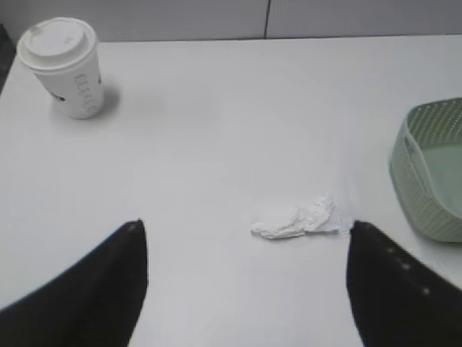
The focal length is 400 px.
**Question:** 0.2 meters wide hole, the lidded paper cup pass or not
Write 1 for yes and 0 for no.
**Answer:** 1

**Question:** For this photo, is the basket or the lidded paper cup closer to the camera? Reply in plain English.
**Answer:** The lidded paper cup is closer.

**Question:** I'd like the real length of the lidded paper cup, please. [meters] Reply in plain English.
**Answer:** Probably 0.13 meters.

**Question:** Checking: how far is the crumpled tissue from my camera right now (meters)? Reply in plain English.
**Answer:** Depth: 0.46 meters.

